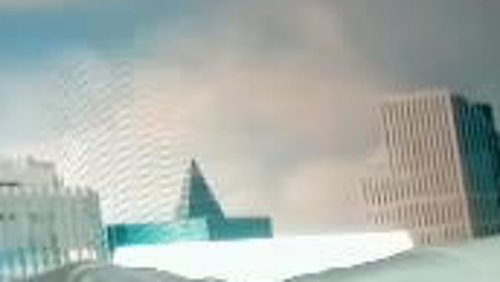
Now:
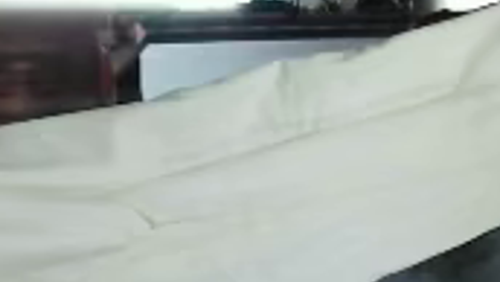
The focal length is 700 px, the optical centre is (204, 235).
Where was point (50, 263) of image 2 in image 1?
out of view
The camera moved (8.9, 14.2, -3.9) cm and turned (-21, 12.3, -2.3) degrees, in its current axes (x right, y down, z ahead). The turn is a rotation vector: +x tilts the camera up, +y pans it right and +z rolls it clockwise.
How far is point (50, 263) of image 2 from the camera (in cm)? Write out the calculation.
In image 1: out of view, so can't triangulate
Estimated depth ≈ 38.5 cm
